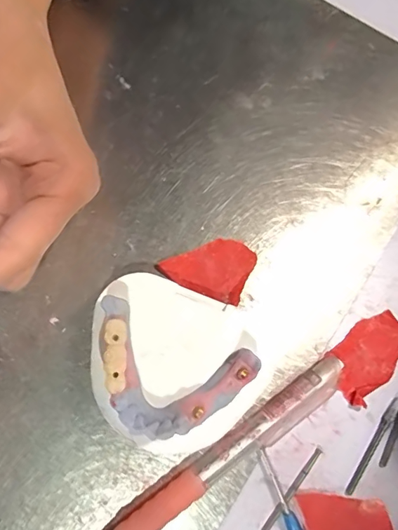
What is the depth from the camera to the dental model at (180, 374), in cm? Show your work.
Opposite edges: (90, 371), (271, 371)
Actual size parallel to the image plane ≈ 7.7 cm
Apparent size = 271 − 90 = 181 px
Focal length ≈ 430 px
Distance from the camera = focal length × actual size ÷ apparent size = 430 × 7.7 ÷ 181 = 18.3 cm
